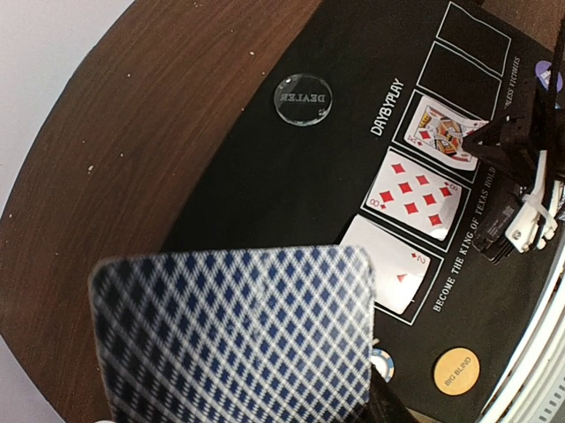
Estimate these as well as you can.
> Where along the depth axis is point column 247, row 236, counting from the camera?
28.1 centimeters
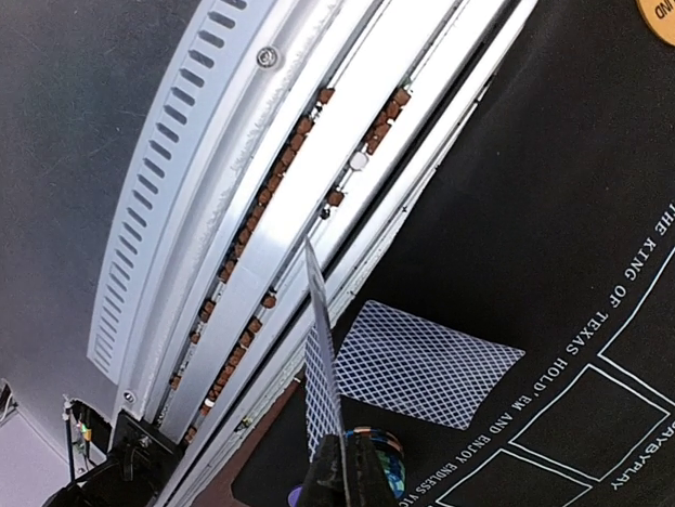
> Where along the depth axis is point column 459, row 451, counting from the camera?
19.7 centimeters
